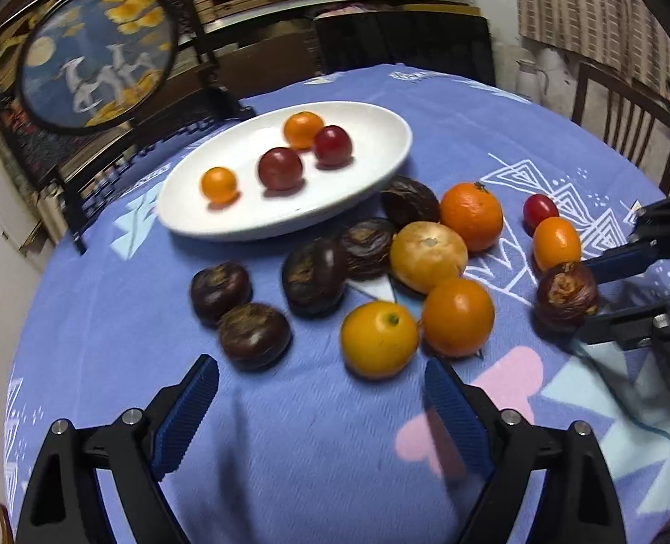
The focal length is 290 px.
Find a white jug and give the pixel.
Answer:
(529, 77)

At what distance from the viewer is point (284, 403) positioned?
0.131 meters

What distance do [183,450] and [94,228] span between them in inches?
17.70

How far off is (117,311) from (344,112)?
0.329m

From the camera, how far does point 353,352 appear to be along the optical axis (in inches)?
4.57

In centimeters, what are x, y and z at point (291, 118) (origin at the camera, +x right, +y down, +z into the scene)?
(-4.5, -16.5, 27.2)

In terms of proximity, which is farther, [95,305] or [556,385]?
[95,305]

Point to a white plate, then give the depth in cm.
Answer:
[278, 222], 17.1 cm

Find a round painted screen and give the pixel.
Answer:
(92,60)

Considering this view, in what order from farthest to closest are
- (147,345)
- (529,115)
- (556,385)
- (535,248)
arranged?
1. (529,115)
2. (147,345)
3. (535,248)
4. (556,385)

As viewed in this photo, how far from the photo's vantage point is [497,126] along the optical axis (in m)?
0.289

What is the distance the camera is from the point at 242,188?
10.38 inches

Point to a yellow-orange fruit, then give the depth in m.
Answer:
[378,343], 0.112 m

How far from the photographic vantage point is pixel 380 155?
0.254 metres

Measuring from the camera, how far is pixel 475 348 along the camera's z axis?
11.8cm

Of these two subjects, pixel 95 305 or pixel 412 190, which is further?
pixel 95 305

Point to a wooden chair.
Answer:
(626,112)

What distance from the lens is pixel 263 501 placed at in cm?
9.7

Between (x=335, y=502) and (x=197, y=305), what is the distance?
0.134 m

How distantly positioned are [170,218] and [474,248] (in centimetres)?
23.4

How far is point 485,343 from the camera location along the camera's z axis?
13.2cm

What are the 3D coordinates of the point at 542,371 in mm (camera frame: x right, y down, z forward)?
(108, 50, 112)
